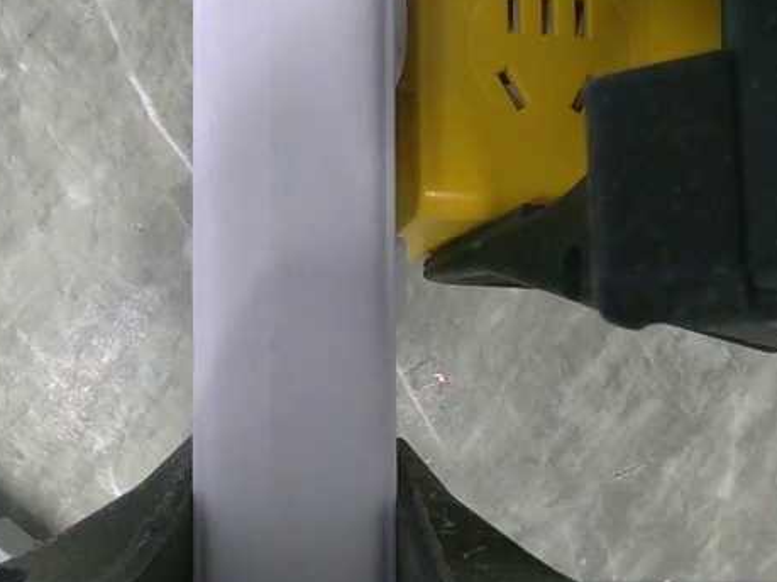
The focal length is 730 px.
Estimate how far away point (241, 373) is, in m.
0.10
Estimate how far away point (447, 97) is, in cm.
12.9
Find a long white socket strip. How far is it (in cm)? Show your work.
Location: (295, 222)
Endpoints: (195, 358), (395, 358)
Apparent size = 395 − 195 = 200 px
Physical size ≈ 2.9 cm
Distance = focal length × physical size / apparent size = 730 × 2.9 / 200 = 10.6 cm
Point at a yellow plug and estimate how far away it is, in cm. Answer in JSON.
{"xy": [529, 21], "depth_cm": 13.0}
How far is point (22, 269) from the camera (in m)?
0.22
